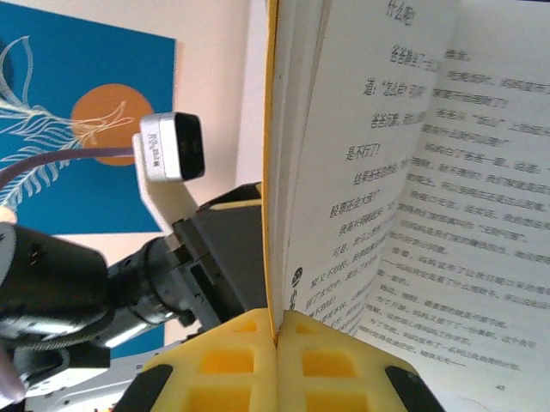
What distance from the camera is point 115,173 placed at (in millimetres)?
694

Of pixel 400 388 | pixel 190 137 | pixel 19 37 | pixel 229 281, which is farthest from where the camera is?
pixel 19 37

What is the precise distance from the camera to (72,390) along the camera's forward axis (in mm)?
410

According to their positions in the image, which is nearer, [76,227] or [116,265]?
[116,265]

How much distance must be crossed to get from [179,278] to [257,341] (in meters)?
0.125

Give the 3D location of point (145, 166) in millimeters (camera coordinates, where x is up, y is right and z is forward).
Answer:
(24, -80, 211)

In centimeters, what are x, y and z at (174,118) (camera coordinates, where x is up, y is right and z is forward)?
(5.3, -6.0, 20.6)

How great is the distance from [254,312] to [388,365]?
0.037 m

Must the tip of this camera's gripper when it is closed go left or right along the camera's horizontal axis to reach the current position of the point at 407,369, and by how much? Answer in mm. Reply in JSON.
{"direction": "right", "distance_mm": 24}

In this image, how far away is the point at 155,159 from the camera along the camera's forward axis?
209 millimetres

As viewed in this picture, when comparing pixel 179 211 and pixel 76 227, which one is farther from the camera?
pixel 76 227

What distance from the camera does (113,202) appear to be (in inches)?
27.63

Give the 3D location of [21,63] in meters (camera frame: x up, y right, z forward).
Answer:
(0.252, -0.446, 0.592)

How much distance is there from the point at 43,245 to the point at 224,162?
615mm

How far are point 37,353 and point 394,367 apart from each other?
10.30 inches

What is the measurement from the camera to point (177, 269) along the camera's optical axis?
0.185 m

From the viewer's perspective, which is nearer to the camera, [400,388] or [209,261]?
[400,388]

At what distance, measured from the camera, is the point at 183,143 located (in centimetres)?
21.4

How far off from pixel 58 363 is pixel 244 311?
6.69 inches

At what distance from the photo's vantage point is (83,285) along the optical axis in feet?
0.658

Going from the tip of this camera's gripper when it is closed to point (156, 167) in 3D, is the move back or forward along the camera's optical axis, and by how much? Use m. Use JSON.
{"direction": "forward", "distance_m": 0.116}

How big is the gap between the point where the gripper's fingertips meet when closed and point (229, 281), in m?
0.070

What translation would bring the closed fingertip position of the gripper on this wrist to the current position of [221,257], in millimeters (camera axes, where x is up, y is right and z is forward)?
(9, -26, 65)

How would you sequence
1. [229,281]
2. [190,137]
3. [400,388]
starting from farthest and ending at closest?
[190,137], [229,281], [400,388]

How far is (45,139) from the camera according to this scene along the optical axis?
0.630m

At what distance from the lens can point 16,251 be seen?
17.2 cm

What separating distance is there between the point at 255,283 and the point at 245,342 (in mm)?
86
